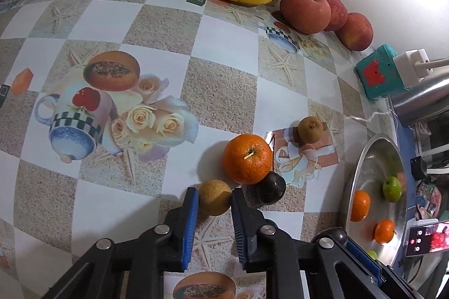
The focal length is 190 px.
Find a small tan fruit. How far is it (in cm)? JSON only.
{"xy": [215, 193], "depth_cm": 12.2}
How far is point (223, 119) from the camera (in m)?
0.162
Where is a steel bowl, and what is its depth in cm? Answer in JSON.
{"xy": [375, 161], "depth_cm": 21.7}
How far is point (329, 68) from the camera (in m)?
0.224
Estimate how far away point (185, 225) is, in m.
0.085
